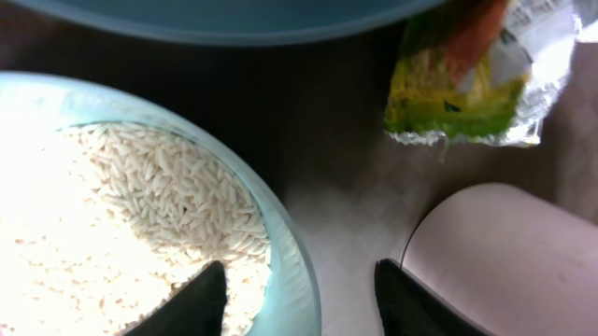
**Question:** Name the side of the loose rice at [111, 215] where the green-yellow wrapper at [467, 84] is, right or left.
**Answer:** Right.

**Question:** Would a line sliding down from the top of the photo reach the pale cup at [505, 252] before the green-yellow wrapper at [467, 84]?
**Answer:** No.

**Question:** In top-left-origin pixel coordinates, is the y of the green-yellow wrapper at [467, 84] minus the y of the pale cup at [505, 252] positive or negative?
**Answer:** Negative.

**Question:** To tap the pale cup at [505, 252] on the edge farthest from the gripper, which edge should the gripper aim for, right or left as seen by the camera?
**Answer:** Right.

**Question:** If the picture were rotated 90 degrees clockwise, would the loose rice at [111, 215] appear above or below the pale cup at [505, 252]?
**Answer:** Above.

